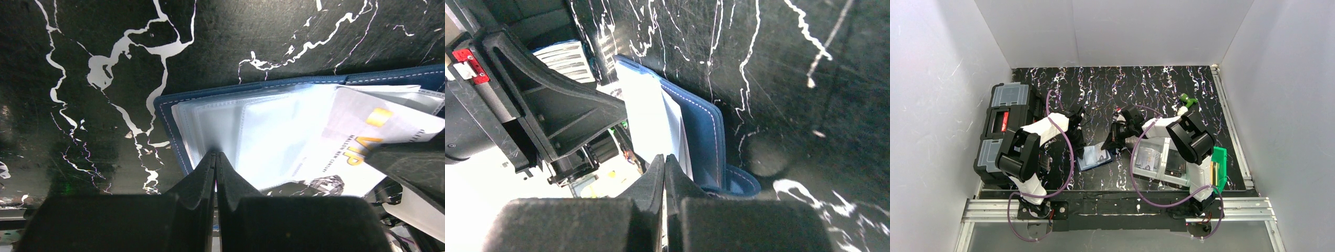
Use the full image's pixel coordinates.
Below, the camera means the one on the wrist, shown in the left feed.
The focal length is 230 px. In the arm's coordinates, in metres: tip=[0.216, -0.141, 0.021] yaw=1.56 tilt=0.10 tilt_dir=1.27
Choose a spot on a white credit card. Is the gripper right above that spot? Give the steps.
White credit card: at (357, 126)
Where the gripper would land: (213, 139)
Error right in the image ≈ 0.082 m
Error up in the image ≈ 0.029 m
Image right, in the arm's axes = (cos(yaw), sin(yaw)) = (cos(1.56), sin(1.56)) = (0.011, 1.000)
Image up, in the arm's axes = (-sin(yaw), cos(yaw)) = (-1.000, 0.011)
Move = error right · image right + error up · image up = 0.082 · (0.011, 1.000) + 0.029 · (-1.000, 0.011) = (-0.028, 0.082) m
Target = tip + move = (0.216, -0.141) + (-0.028, 0.082) = (0.188, -0.059) m
Distance to move = √((-0.028)² + 0.082²) = 0.087 m
Lined up (within 0.02 m)? 0.087 ≥ 0.02, so no
